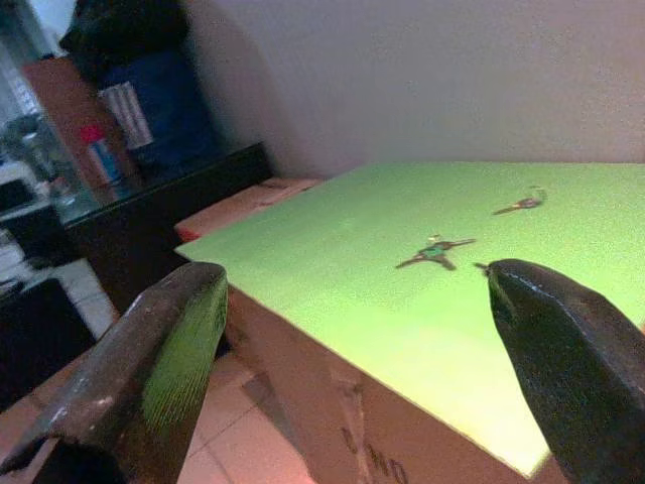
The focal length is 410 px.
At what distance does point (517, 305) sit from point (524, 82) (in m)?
0.585

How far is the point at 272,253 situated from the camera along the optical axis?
55.0 cm

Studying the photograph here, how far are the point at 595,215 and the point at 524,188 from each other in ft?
0.392

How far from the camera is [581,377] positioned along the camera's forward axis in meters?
0.067

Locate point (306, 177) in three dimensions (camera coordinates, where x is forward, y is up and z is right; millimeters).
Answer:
(1061, 168, -53)

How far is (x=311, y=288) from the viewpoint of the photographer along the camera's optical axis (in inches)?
17.12

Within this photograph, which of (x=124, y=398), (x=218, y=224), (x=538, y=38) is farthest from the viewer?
(x=218, y=224)

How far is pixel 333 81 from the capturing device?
2.775ft

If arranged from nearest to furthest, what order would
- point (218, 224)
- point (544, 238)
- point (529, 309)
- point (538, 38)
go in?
point (529, 309) < point (544, 238) < point (538, 38) < point (218, 224)

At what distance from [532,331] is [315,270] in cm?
39.5

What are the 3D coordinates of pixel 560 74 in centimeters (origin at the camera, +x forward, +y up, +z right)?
(52.8, 22.0, 30.4)

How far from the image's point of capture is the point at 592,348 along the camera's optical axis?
0.064 meters

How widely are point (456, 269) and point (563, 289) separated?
33.0 cm

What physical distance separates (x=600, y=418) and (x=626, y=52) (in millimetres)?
565

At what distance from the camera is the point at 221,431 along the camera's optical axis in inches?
37.37

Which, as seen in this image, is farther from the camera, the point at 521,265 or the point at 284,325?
the point at 284,325

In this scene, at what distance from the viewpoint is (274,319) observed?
0.432 metres

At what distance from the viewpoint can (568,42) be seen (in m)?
0.506

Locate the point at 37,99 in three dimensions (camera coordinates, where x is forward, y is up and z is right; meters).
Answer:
(1.123, 0.400, -0.806)

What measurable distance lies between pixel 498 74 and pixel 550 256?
0.337m

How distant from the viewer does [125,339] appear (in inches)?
2.57

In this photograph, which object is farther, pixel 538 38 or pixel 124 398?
pixel 538 38

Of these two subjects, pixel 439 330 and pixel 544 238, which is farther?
pixel 544 238
